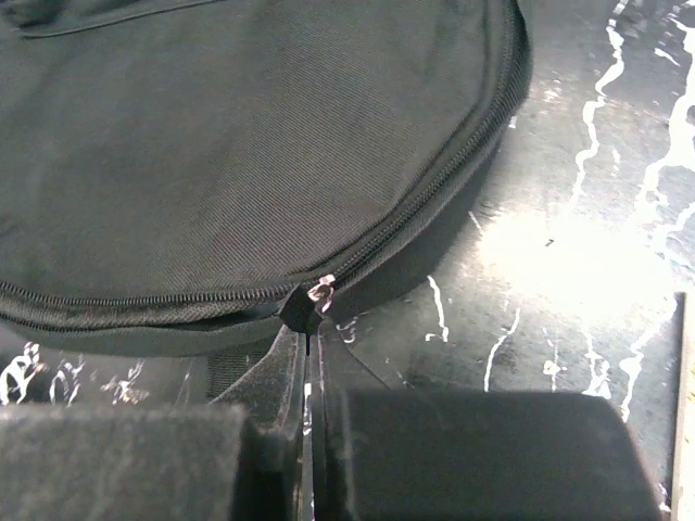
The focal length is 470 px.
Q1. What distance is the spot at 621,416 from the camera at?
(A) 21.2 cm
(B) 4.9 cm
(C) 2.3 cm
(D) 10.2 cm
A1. A

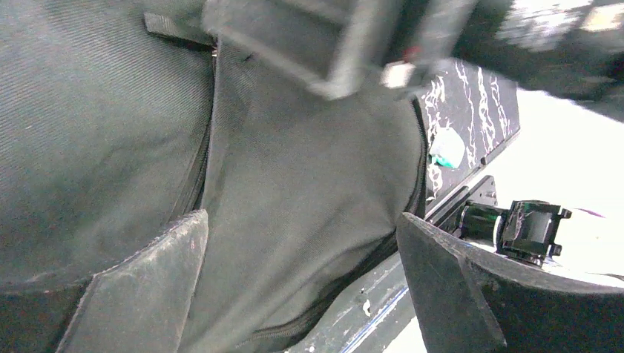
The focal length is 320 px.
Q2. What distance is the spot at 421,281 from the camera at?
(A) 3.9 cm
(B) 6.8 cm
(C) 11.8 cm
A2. C

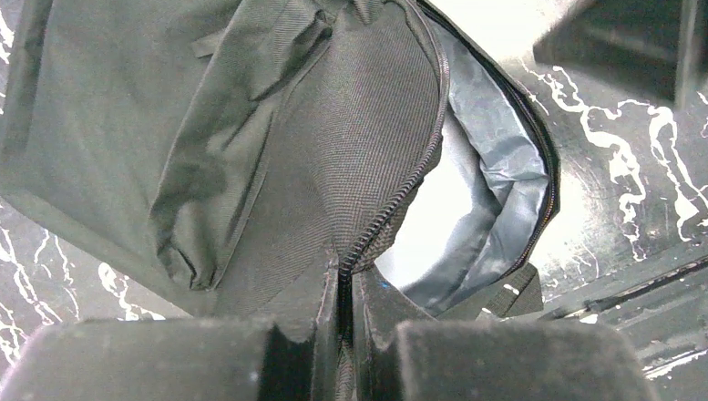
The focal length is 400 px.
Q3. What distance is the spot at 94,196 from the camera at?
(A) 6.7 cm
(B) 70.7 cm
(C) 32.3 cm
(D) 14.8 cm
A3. C

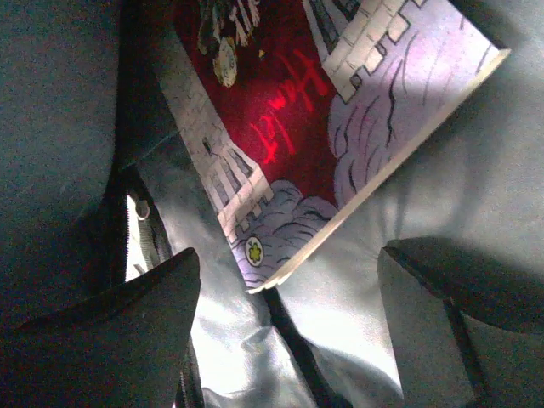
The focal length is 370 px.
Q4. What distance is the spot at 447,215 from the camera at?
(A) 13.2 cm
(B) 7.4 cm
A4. A

